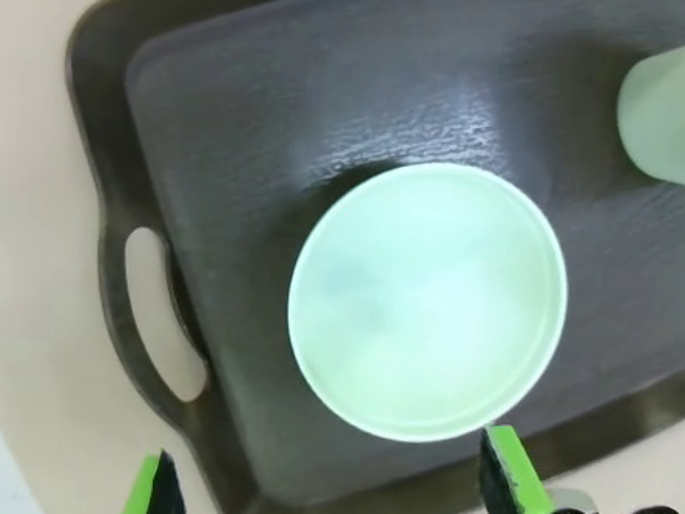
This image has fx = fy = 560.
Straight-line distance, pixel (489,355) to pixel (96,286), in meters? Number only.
0.193

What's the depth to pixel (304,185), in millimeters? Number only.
262

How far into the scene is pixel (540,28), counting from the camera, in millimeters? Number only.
274

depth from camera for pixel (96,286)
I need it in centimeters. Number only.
25.0

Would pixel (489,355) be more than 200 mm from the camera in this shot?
Yes

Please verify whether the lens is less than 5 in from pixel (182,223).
No

